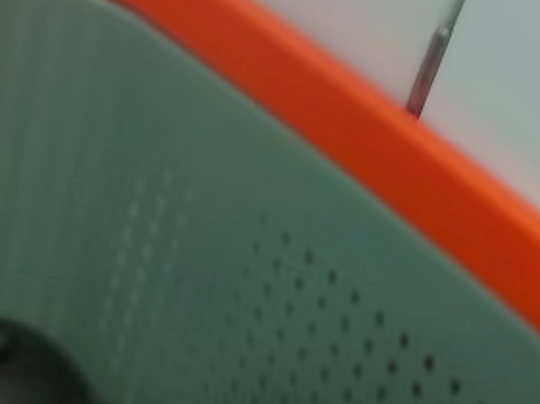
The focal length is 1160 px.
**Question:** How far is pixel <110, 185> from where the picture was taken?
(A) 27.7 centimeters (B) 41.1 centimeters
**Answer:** B

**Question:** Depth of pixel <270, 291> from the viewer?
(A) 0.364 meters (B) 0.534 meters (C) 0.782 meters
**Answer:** A

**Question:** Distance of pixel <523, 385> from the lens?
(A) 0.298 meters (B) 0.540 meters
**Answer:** A

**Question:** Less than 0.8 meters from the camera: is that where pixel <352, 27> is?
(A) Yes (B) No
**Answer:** A

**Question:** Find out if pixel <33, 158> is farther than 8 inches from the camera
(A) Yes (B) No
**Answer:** A

